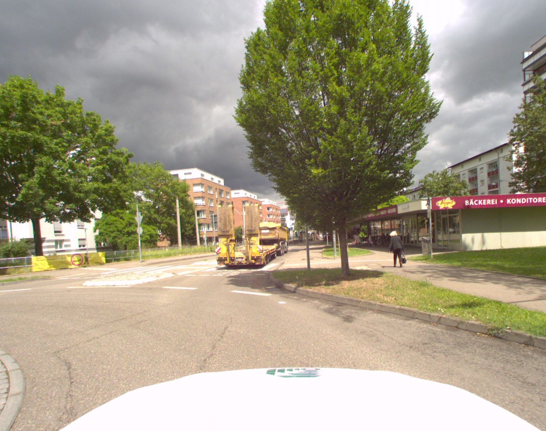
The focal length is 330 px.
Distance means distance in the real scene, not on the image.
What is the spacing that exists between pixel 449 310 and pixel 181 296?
7393 millimetres

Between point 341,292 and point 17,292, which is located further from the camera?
point 17,292

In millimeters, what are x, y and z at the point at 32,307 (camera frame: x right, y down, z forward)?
(-6634, 2535, 9365)

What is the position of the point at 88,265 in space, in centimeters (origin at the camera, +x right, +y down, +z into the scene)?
(-1281, 351, 2364)

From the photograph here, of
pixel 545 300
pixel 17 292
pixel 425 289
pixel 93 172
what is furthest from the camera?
pixel 93 172

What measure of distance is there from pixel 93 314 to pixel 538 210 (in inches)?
952

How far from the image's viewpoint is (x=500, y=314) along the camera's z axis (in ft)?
17.3

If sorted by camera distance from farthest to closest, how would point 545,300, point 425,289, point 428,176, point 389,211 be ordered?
point 428,176, point 389,211, point 425,289, point 545,300

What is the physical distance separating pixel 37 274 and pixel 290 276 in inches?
643

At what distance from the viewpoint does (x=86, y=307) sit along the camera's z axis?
29.3ft

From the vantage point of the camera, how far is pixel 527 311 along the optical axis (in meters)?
5.20

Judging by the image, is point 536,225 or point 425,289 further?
point 536,225

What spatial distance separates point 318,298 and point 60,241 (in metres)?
43.1

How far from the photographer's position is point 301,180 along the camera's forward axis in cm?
1067

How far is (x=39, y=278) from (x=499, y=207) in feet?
86.3

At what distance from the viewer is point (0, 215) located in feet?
78.7

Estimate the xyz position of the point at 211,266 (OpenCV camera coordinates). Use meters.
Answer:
(-3.77, 3.18, 20.69)

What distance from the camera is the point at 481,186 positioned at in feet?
239

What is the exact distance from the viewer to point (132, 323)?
6.99 meters

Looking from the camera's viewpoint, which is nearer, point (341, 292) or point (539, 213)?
point (341, 292)

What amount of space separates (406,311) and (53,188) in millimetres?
21931

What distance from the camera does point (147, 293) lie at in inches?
435

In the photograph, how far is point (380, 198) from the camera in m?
10.4
